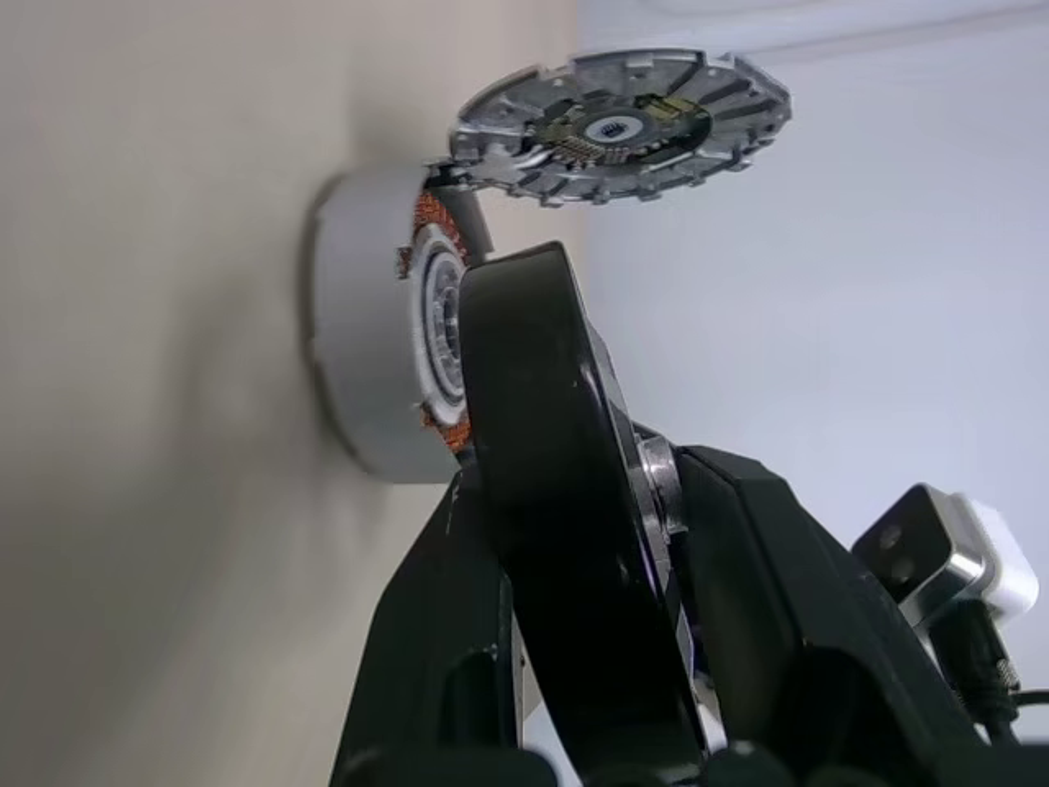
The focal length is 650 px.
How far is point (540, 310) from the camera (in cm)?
7.7
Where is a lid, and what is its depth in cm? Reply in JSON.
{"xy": [599, 130], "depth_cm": 17.1}
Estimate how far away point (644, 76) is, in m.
0.14
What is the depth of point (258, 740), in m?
0.12
